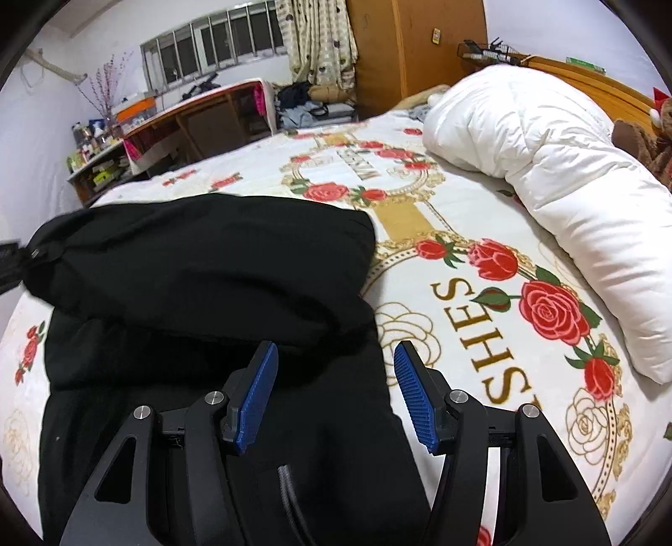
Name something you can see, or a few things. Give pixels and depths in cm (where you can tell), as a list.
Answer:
- white quilt (546, 168)
- black garment (202, 269): 18.0 cm
- bed (462, 336): 25.8 cm

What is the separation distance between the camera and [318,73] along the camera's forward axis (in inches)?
53.03

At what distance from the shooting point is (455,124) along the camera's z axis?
0.447 meters

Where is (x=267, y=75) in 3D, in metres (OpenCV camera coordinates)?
(-0.469, -1.447, 1.342)

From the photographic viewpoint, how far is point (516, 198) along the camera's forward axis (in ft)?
1.468

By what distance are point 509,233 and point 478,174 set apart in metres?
0.247

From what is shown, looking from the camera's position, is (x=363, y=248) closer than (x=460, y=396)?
No

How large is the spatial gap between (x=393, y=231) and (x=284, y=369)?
28.6 cm

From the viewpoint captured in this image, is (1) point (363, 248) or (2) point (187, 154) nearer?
(1) point (363, 248)

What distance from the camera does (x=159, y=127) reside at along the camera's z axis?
115.2 centimetres

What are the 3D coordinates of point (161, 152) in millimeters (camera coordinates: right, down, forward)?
(-1094, -821, 1211)

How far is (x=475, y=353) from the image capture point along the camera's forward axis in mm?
239

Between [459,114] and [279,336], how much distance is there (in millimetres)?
572

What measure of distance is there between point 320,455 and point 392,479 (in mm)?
57

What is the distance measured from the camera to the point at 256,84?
2.848ft

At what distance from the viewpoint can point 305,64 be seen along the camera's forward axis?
1278 mm

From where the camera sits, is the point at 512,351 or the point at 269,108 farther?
the point at 269,108

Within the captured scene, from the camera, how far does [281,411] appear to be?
0.190 meters
